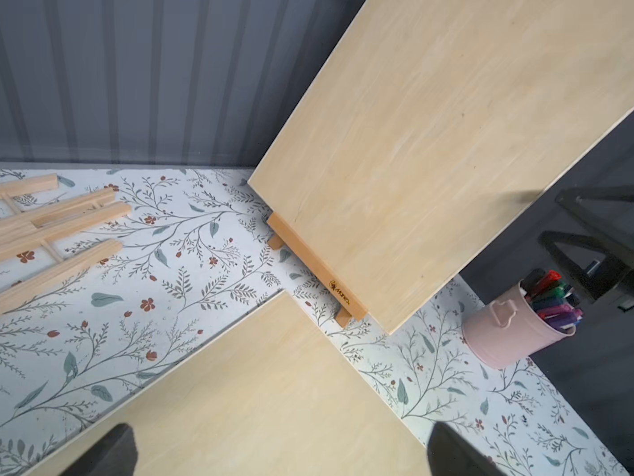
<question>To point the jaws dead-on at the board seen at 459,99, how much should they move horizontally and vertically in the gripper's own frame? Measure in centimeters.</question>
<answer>19.9cm right / 9.4cm up.</answer>
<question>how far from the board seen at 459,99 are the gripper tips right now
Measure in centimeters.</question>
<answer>Approximately 38.2cm.</answer>
